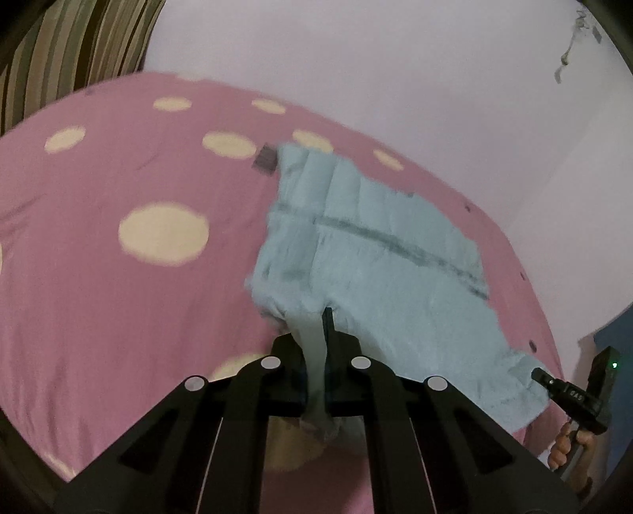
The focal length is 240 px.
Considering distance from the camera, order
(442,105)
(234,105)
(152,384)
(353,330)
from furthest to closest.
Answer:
(442,105) → (234,105) → (353,330) → (152,384)

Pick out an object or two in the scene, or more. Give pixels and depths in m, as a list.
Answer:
- pale wall (395, 59): 0.586 m
- pink bed sheet (118, 301): 0.159 m
- pale blue quilted garment (379, 253): 0.329 m

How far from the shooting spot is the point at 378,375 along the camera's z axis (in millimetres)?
73

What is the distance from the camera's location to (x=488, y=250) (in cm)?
63.9

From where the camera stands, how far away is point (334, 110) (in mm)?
740

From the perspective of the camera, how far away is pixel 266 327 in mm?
211

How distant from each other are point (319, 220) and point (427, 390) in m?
0.270

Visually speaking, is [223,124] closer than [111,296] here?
No

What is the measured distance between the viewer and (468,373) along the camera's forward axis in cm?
25.0

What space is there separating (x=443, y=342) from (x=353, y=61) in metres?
0.844

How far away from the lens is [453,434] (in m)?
0.045

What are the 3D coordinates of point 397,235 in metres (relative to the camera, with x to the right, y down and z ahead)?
(0.134, -0.039, 0.384)

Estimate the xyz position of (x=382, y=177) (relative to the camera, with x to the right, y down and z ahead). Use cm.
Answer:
(17.0, -20.7, 58.1)

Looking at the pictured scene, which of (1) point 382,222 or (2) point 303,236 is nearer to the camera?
(2) point 303,236

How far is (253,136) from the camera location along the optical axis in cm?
45.8

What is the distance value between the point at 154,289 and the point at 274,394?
0.175 m

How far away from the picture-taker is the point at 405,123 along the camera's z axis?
737mm

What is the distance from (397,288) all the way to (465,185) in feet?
2.744
